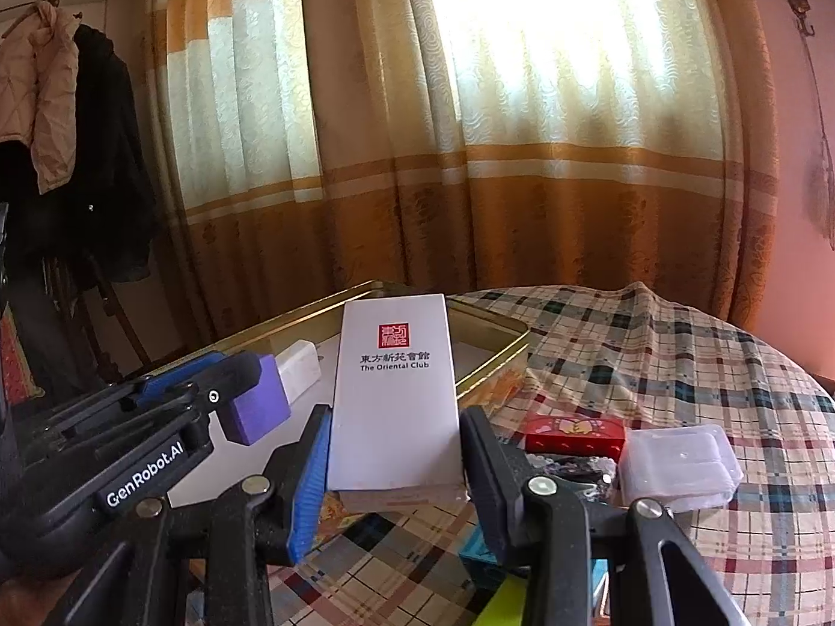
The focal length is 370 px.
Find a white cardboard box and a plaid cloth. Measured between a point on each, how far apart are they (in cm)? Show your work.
White cardboard box: pixel (396, 441), depth ≈ 10.4 cm
Plaid cloth: pixel (379, 606), depth ≈ 13.9 cm
Offset across the image ≈ 10.4 cm
Depth offset = 13.9 − 10.4 = 3.5 cm
Distance = √(offset across the image² + depth offset²) = √(10.4² + 3.5²) = 11.0 cm
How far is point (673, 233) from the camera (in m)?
0.52
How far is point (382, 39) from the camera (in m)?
0.64
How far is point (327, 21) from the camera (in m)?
0.59
